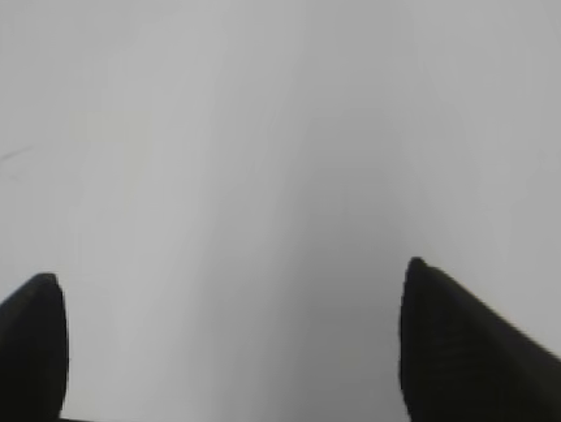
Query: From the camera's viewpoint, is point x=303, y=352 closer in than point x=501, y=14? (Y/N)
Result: Y
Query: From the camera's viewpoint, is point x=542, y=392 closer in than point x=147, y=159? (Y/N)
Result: Y
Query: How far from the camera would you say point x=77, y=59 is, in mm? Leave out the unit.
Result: 348
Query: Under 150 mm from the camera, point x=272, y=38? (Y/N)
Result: N
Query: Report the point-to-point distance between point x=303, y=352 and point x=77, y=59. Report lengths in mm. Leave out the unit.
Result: 200
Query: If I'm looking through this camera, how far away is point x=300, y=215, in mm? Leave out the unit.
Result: 326
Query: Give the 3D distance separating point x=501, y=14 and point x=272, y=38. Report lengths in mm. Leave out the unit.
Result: 130
